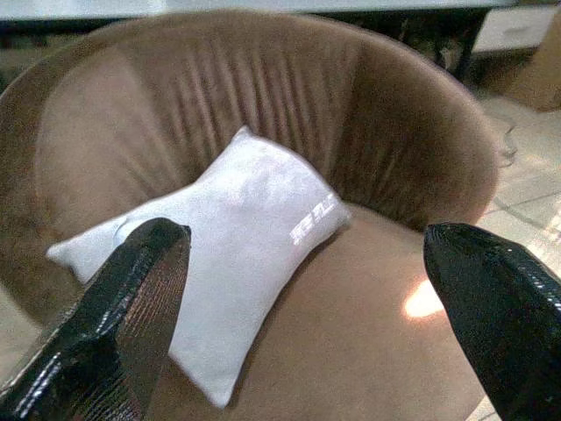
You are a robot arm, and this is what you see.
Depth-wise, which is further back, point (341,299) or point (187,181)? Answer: point (187,181)
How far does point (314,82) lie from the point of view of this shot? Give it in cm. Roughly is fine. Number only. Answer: 71
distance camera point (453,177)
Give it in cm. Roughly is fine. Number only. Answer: 65
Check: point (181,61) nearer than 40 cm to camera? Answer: no
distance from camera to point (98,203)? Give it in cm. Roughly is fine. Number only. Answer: 49
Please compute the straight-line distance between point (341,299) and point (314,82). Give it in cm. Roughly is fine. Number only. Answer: 43
